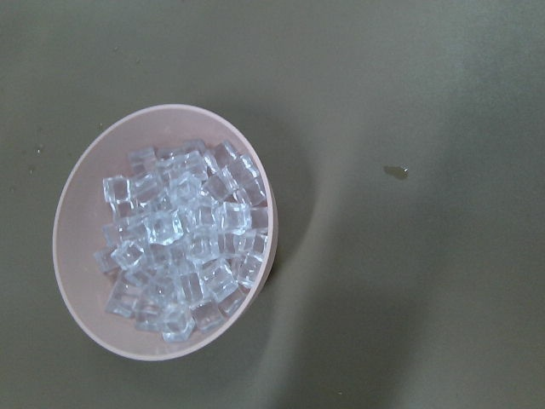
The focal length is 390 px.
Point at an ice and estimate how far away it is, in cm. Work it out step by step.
Pixel: (207, 315)
Endpoints: (195, 320), (217, 309)
Size in the image = √((217 - 195)² + (320 - 309)²) = 25 px
True size ≈ 2.2 cm
Distance = focal length · true size / size in the image = 390 · 2.2 / 25 = 34.3 cm
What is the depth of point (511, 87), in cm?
34.2
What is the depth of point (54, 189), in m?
0.487
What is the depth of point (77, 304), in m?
0.346
